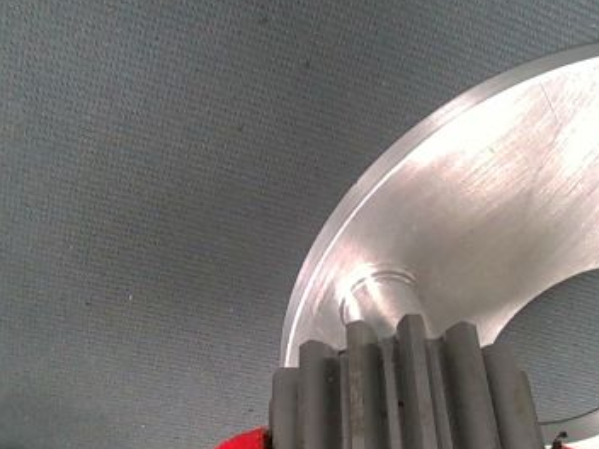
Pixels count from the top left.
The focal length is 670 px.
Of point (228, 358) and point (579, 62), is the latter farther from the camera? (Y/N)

N.

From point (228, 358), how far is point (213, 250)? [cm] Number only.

2.6

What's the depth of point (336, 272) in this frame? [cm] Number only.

12.8

